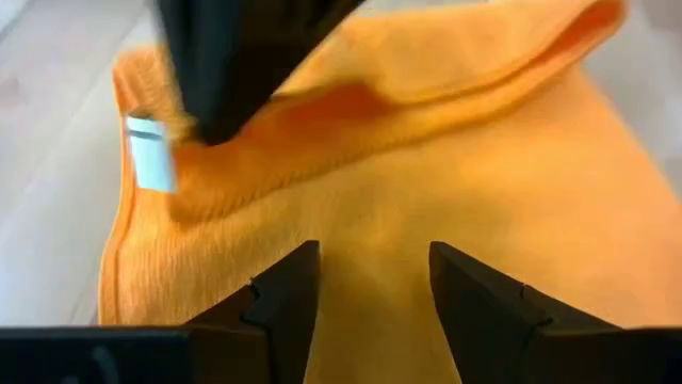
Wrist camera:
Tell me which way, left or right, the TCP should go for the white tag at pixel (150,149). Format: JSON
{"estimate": "left"}

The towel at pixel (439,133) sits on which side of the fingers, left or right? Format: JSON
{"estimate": "right"}

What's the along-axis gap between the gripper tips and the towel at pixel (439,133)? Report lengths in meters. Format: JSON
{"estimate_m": 0.035}

